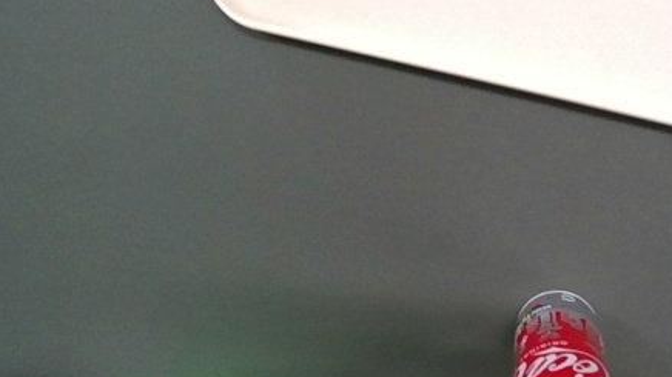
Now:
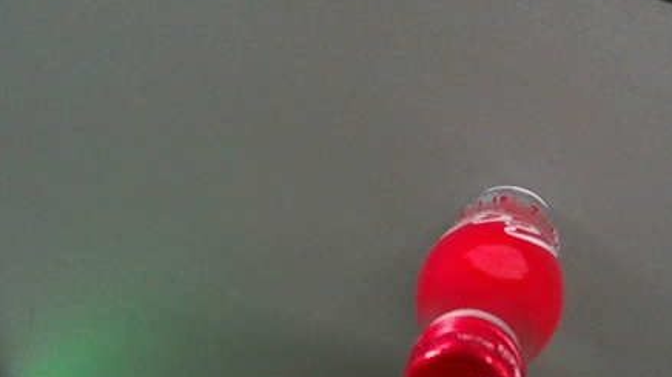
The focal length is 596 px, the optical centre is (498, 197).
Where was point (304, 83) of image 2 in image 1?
[380, 219]
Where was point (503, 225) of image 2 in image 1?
[572, 372]
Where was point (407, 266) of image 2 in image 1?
[476, 359]
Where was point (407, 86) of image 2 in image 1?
[467, 217]
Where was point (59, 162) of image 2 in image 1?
[179, 292]
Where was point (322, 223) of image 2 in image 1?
[403, 329]
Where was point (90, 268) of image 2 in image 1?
[211, 374]
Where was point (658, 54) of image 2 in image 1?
out of view
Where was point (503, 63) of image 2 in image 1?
[546, 194]
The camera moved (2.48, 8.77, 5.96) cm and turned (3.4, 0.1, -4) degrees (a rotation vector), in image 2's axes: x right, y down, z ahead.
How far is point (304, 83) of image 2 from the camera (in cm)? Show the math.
Match in image 1: (380, 219)
Lens distortion: small
With the camera's turn undone = (380, 219) rotated by (-3.4, -0.1, 4) degrees = (376, 246)
Shift in y = 246 - 83 = 163 px
Pixels from centre = 246 - 197 = 49 px
Depth = (focal length × move down - pixels from centre × move ahead) / shift = (596 × 8.77 - 49 × 5.96) / 163 = (5226.92 - 292.04) / 163 = 4934.88 / 163 = 30.3 cm
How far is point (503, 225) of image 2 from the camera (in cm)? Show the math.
Match in image 1: (572, 372)
Lens distortion: small
With the camera's turn undone = (572, 372) rotated by (-3.4, -0.1, 4) degrees = (559, 416)
Shift in y = 416 - 225 = 191 px
Pixels from centre = 416 - 197 = 219 px
Depth = (focal length × move down - pixels from centre × move ahead) / shift = (596 × 8.77 - 219 × 5.96) / 191 = (5226.92 - 1305.24) / 191 = 3921.68 / 191 = 20.5 cm
